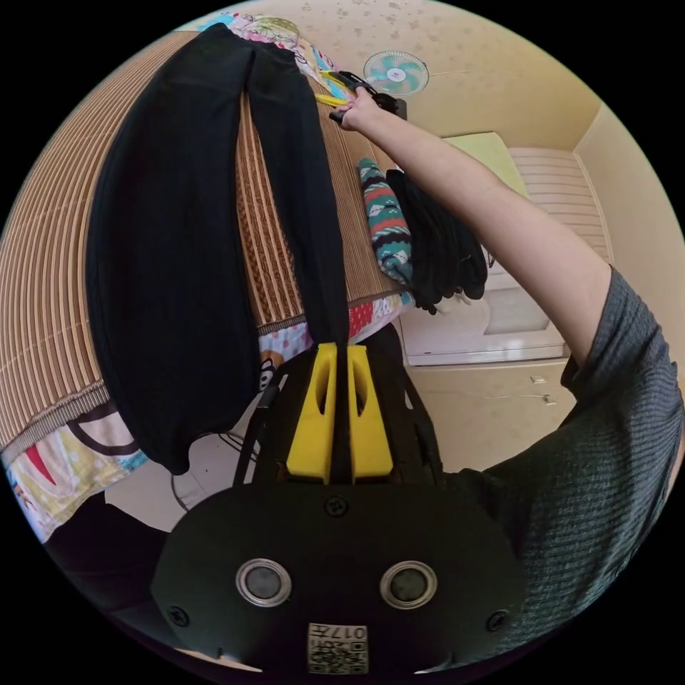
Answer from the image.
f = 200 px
<question>Depth comparison between the folded teal patterned garment at (385,217) and pixel (170,292): which is farther?</question>
<answer>the folded teal patterned garment at (385,217)</answer>
<question>Given the white cabinet at (486,328) and pixel (506,409), return the one farther from the camera.</question>
<answer>the white cabinet at (486,328)</answer>
<question>Tell me the distance between the folded teal patterned garment at (385,217) and the white cabinet at (486,328).</question>
<answer>104.9 inches</answer>
<question>If you measured straight from pixel (170,292) to pixel (506,409) with a ruler, what would you get?</question>
<answer>64.6 inches</answer>
